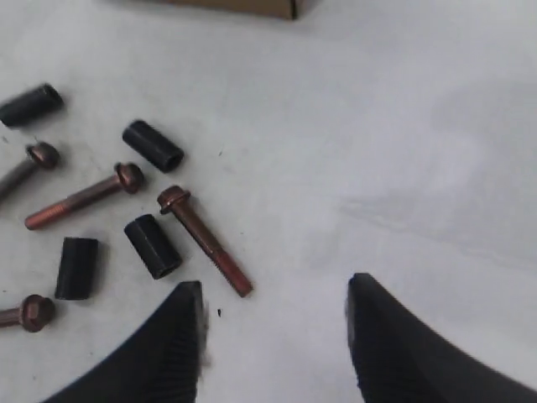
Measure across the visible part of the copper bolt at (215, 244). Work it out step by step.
Real size ≈ 7.0 cm
Opposite edges: (164, 190), (250, 281)
Size in pixels = √((250 − 164)² + (281 − 190)²) = 125 px
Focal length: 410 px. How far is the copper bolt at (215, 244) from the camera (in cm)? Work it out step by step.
Distance from the camera = focal length × real size ÷ size in pixels = 410 × 7.0 ÷ 125 = 23.0 cm
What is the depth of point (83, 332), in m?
0.234
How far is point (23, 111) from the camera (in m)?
0.250
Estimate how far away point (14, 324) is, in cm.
22.8
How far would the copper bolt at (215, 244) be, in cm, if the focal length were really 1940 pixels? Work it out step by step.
Distance from the camera = focal length × real size ÷ size in pixels = 1940 × 7.0 ÷ 125 = 108.6 cm
